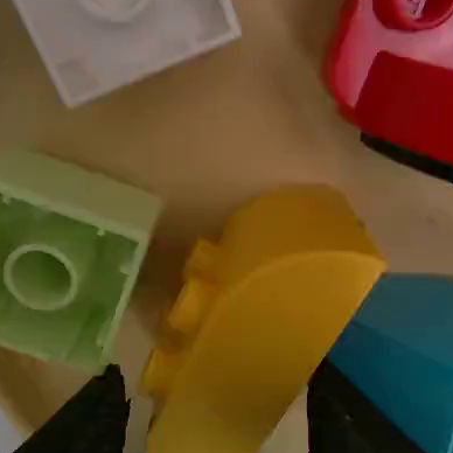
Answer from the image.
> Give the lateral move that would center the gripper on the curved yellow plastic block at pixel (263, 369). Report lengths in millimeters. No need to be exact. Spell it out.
right: eight millimetres
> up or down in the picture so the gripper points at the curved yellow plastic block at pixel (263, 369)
up
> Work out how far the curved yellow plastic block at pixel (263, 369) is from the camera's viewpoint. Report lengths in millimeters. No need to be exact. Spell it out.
seventy-six millimetres
